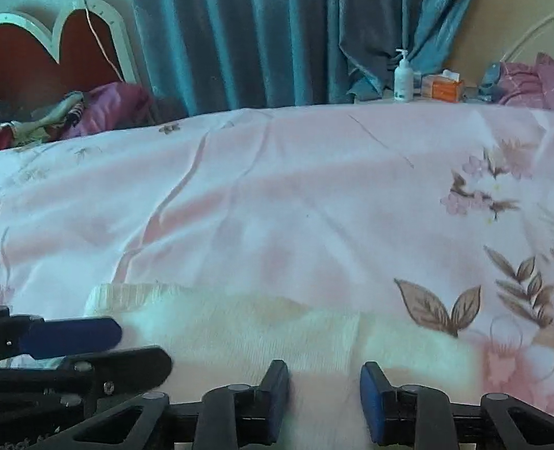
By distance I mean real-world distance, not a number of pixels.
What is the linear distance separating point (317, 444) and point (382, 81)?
1.292m

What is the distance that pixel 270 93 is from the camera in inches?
56.99

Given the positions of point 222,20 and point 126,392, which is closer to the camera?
point 126,392

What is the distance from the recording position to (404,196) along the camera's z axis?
0.256 meters

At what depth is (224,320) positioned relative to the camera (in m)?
0.171

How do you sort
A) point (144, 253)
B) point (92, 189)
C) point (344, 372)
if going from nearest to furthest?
point (344, 372)
point (144, 253)
point (92, 189)

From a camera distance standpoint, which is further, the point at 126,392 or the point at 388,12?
the point at 388,12

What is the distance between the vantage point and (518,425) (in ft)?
0.218

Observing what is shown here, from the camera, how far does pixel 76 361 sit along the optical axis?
0.411 feet

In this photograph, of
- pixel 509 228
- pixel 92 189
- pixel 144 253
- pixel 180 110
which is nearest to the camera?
pixel 509 228

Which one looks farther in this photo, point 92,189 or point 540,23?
point 540,23

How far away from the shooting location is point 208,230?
0.262 metres

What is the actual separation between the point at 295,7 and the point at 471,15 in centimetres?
59.2

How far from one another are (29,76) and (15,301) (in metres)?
1.850

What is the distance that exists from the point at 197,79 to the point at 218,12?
0.279m

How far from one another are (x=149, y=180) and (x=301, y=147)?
132 mm

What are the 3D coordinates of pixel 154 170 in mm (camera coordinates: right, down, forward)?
(-108, -50, 333)

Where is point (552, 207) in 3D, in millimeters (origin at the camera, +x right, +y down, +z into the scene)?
(191, -19, 224)

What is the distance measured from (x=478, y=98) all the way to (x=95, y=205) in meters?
1.255

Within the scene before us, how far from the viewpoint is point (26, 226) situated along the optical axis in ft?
1.043

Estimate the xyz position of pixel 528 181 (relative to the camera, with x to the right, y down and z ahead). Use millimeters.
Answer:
(184, -38, 246)

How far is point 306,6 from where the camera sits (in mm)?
1172

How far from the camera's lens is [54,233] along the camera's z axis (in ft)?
0.988
